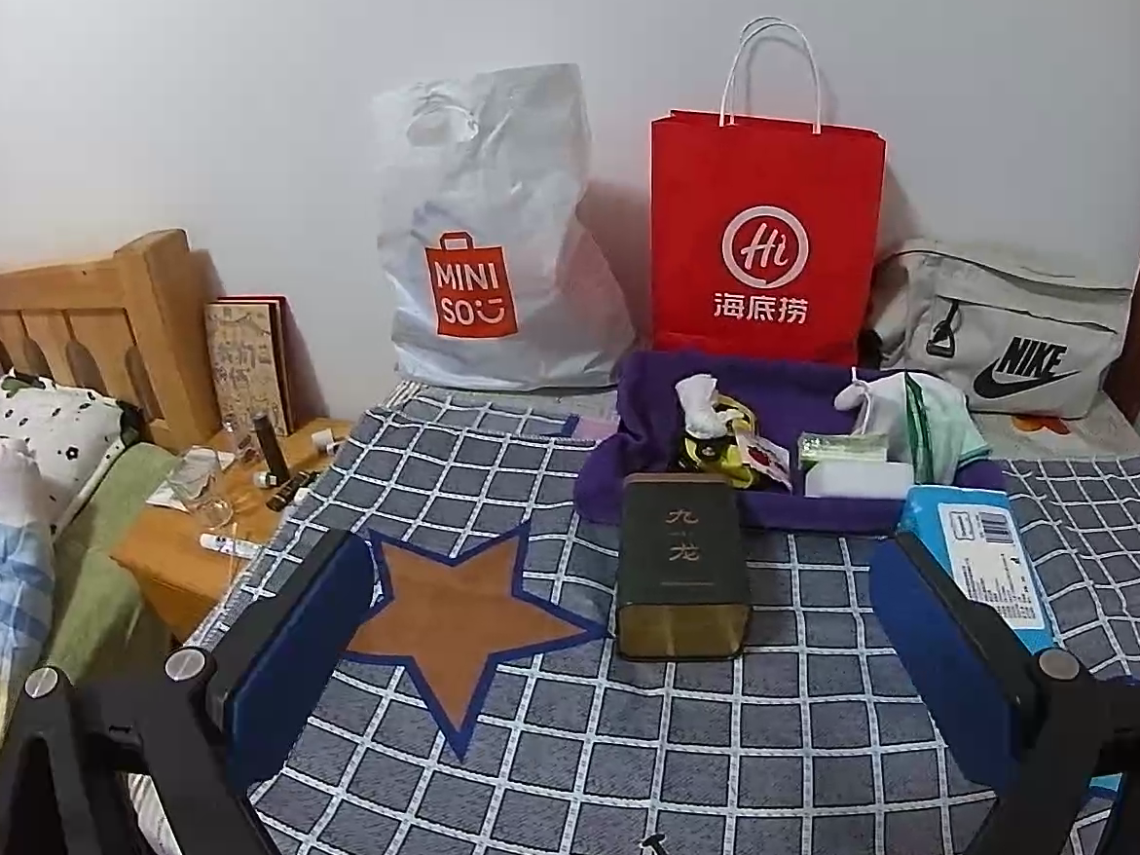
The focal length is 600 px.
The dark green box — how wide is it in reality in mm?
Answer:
Around 77 millimeters.
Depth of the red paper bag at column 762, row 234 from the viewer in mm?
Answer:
Around 550 millimeters.
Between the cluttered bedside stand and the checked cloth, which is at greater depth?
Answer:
The cluttered bedside stand.
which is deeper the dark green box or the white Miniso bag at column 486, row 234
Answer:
The white Miniso bag.
